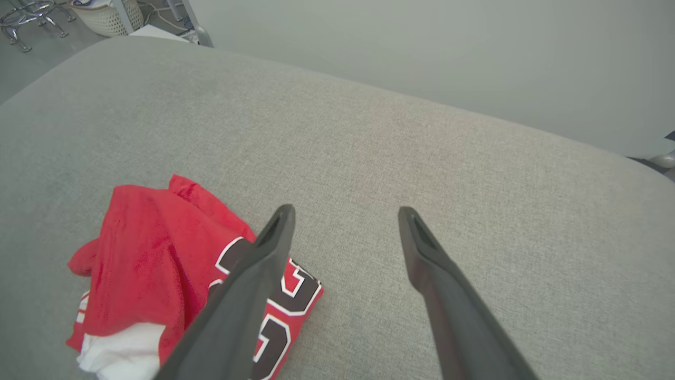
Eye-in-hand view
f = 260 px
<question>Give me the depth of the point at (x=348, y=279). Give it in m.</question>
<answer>Depth: 0.238 meters.</answer>
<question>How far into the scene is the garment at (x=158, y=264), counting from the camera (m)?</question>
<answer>The garment at (x=158, y=264) sits about 0.218 meters away.</answer>
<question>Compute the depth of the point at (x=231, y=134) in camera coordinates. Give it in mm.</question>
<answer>The depth is 334 millimeters.</answer>
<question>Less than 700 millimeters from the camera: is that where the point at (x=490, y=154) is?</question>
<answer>Yep.</answer>
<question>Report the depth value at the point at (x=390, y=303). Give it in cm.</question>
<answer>Maybe 22.7 centimeters.</answer>
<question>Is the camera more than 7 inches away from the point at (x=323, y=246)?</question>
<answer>Yep.</answer>
